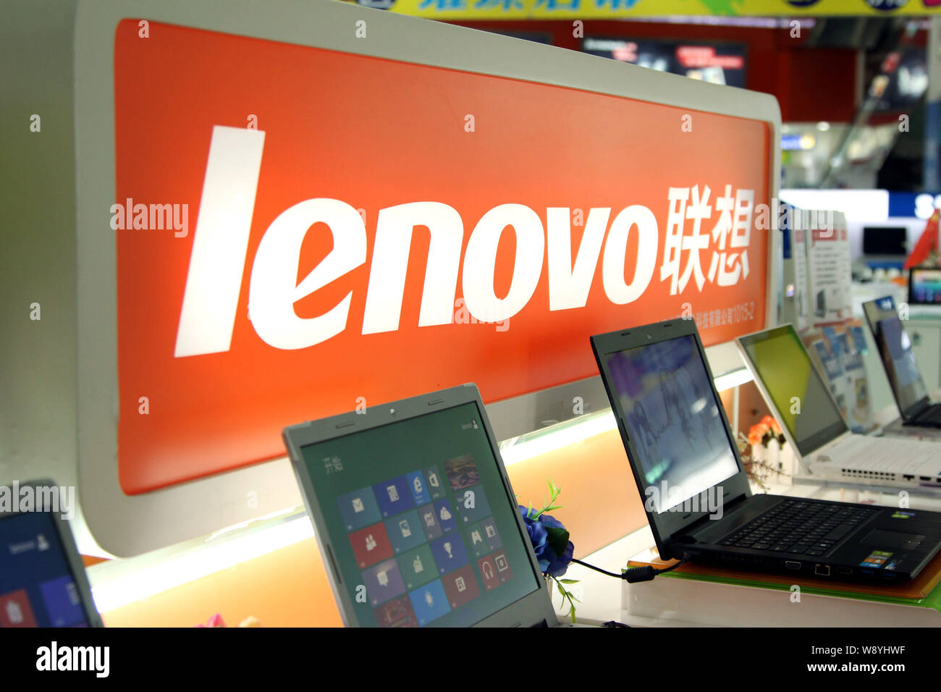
Input: Nearer to camera: the black laptop keyboard near (800, 528), or the laptop on display stand near (419, 516)?
Output: The laptop on display stand.
Input: Estimate the true distance between the laptop on display stand near (419, 516) and point (116, 14). Report lengths in feet.
Output: 2.2 feet.
Input: What depth does the camera see point (140, 352) at? Report lengths in feet.
Output: 5.3 feet.
